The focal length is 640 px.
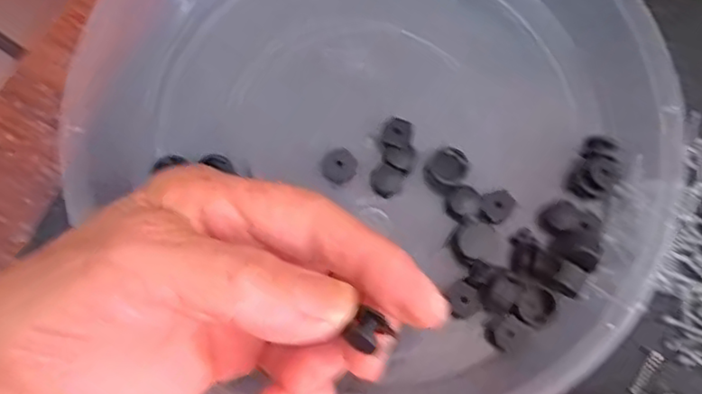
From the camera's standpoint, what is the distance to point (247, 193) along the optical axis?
19.2 centimetres

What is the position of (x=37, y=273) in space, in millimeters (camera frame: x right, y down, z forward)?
(-88, 21, 178)

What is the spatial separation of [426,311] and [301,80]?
142 mm

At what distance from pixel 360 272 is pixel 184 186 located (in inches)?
2.31

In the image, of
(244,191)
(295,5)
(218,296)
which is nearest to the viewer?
(218,296)

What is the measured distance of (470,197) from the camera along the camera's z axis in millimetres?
271

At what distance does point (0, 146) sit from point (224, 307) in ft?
0.58

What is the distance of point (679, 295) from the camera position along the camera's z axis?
0.882ft

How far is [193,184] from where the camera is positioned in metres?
0.19

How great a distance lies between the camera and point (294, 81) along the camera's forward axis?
0.924 feet

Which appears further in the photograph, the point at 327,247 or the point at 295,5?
the point at 295,5

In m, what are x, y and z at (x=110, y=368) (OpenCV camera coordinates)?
(-0.072, 0.051, 0.192)

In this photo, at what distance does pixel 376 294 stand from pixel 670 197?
0.536 ft

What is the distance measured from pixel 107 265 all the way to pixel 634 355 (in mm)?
212

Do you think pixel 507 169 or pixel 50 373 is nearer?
pixel 50 373

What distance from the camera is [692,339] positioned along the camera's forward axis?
270 mm

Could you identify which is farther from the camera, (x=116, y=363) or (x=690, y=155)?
(x=690, y=155)

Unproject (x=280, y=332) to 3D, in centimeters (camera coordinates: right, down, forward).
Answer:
(-1.9, 3.5, 17.0)

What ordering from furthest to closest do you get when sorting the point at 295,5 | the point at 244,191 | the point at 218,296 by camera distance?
the point at 295,5, the point at 244,191, the point at 218,296

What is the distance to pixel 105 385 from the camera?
0.19 meters

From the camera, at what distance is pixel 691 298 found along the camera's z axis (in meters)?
0.27

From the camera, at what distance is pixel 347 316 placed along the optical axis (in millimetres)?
176

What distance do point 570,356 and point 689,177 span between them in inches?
3.99
